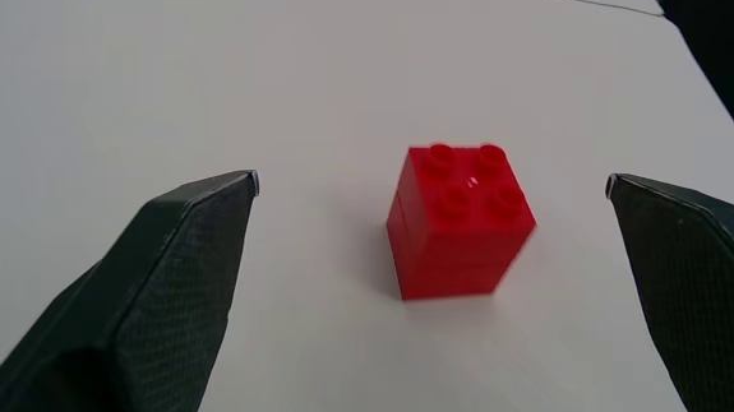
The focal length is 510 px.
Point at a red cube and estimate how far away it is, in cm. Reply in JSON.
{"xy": [460, 220], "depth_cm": 13.3}
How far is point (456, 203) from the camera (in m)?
0.14
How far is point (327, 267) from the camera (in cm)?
15.0
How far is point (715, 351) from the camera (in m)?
0.07
